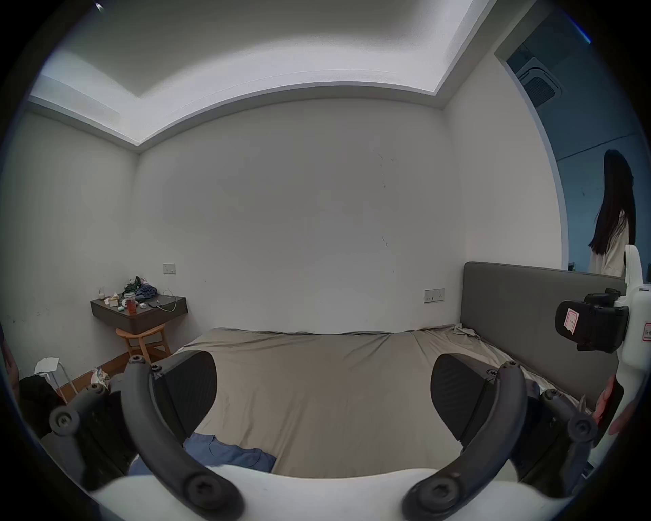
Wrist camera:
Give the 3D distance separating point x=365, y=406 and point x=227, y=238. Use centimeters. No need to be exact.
136 cm.
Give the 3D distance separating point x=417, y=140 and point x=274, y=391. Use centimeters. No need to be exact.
186 cm.
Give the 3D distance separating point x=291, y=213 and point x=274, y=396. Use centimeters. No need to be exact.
109 cm.
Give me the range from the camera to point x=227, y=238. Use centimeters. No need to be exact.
132 cm.
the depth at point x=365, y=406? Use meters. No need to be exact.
0.60 m.
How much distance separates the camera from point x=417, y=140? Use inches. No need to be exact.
48 in.
